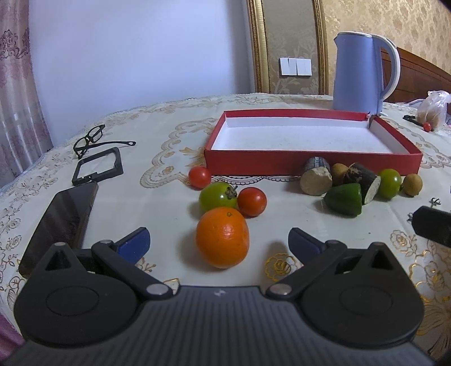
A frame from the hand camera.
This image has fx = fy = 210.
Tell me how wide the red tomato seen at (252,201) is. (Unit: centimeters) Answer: That'd be about 2.7 cm.
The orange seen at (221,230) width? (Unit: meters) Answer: Probably around 0.036 m.
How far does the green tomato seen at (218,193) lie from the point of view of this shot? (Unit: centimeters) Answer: Its depth is about 18.3 cm.
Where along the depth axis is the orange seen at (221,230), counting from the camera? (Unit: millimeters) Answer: The orange seen at (221,230) sits about 131 mm away.
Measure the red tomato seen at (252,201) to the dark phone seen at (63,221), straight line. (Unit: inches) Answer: roughly 8.5 in
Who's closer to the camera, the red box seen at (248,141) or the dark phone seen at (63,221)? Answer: Looks like the dark phone.
